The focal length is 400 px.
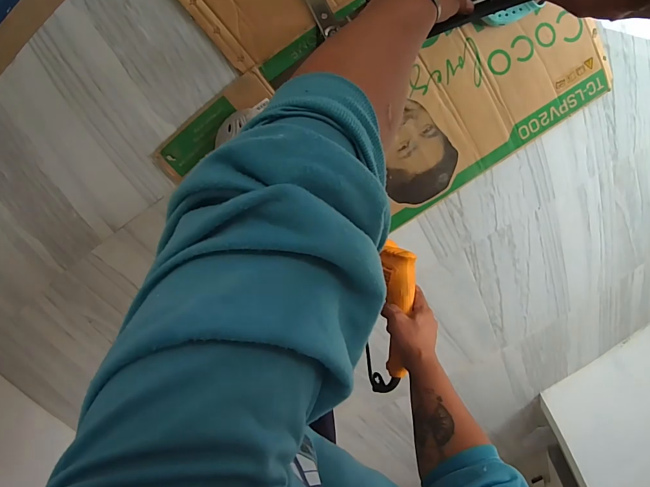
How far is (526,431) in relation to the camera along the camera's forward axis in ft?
6.334

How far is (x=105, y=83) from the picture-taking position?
78.0 cm

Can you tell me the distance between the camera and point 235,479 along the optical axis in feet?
0.379

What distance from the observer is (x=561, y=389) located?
1.602 meters

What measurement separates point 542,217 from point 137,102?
46.51 inches

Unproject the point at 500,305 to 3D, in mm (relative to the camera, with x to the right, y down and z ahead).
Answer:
(619, 222, 1302)

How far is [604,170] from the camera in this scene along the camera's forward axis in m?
1.032

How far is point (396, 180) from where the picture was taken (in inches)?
38.73

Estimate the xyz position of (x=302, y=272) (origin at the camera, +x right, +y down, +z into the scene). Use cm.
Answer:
(-0.9, 1.1, 15.0)

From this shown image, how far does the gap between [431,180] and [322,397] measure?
89.9cm

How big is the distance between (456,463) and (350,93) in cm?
38.7

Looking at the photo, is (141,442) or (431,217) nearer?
(141,442)

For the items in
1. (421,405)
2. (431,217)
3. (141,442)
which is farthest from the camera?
(431,217)

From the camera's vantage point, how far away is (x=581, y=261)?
4.065 feet

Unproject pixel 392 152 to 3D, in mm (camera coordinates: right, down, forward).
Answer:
(164, -220, 939)

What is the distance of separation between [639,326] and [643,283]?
38.1 centimetres

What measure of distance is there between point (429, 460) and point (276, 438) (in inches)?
13.26

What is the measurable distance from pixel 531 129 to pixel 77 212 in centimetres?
124.6

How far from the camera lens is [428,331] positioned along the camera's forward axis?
0.532 metres

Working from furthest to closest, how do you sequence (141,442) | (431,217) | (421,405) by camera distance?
(431,217)
(421,405)
(141,442)

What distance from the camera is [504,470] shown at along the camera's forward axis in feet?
1.058
